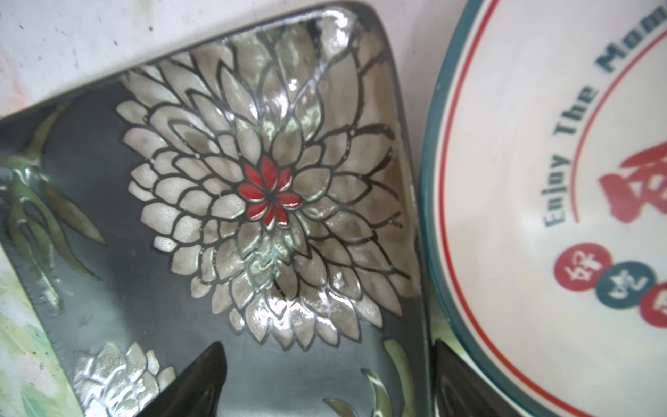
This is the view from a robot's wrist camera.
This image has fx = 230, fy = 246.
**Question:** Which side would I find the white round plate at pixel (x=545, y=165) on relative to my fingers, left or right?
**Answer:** Hmm, right.

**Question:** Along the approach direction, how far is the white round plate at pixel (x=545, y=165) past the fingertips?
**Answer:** It's 0.015 m.

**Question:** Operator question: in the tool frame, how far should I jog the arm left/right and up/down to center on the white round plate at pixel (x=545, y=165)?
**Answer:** It's 0.075 m right and 0.068 m up.

